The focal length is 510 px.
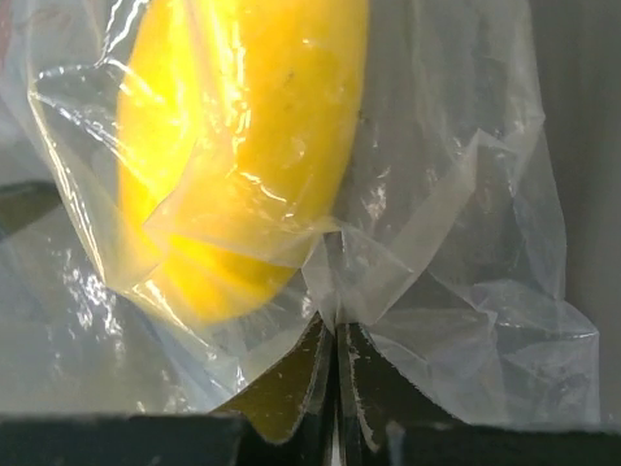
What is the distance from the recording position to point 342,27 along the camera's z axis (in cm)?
11.9

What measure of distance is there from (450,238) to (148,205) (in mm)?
83

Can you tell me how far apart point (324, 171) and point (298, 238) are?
19 mm

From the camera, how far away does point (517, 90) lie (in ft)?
0.428

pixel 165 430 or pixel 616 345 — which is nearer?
pixel 165 430

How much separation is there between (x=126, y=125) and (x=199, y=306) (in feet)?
0.171

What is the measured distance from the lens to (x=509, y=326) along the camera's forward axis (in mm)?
141

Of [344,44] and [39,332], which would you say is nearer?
[344,44]

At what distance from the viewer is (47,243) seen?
9.32 inches

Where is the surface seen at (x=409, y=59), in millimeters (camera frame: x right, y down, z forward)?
(28, -48, 141)

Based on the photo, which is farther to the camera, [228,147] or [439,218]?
[439,218]

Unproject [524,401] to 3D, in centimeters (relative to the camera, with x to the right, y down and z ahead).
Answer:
(6.3, 5.0, 14.3)

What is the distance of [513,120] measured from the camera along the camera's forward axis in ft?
0.433

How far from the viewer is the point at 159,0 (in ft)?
0.417

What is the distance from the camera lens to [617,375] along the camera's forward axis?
0.129m

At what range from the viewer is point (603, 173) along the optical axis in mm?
123

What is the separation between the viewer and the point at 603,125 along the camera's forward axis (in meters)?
0.121

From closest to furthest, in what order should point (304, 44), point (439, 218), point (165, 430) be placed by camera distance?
1. point (165, 430)
2. point (304, 44)
3. point (439, 218)

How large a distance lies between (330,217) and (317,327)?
31mm

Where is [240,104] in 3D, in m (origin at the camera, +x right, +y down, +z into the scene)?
(-0.016, -0.029, 0.119)

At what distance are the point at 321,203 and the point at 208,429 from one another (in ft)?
0.335

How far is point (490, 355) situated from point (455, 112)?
0.071 meters

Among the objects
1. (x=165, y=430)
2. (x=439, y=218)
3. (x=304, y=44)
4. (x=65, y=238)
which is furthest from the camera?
(x=65, y=238)
